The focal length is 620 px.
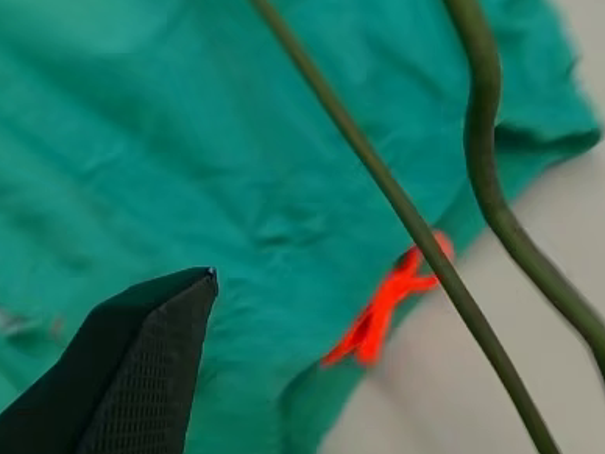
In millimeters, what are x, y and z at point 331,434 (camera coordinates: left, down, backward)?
(-9, 60, -176)

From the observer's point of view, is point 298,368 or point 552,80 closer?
point 298,368

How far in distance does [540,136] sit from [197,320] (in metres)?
0.198

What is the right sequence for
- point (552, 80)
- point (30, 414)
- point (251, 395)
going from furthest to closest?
1. point (552, 80)
2. point (251, 395)
3. point (30, 414)

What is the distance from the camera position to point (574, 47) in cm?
29.4

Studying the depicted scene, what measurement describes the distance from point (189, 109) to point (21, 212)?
2.22 inches

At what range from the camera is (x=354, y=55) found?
0.750 ft

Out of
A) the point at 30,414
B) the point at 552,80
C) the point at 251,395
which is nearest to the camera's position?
the point at 30,414

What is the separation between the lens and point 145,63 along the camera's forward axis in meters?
0.192

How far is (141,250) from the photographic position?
17.8 cm

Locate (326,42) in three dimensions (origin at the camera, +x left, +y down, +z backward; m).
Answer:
(-0.009, -0.067, -0.225)

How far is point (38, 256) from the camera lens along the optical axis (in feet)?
0.557

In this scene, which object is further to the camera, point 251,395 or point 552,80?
point 552,80

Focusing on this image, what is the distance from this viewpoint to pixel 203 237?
0.187 m

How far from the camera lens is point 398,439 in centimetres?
18.2

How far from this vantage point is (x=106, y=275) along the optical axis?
171 mm

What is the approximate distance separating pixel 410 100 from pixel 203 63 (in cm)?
7.9

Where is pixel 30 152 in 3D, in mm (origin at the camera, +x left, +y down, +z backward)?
(76, -21, -179)

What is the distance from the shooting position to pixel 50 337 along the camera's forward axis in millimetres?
160

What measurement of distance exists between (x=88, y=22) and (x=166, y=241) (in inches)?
2.85

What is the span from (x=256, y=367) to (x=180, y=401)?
0.084 m

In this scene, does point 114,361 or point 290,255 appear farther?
point 290,255

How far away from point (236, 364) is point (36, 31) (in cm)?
11.5
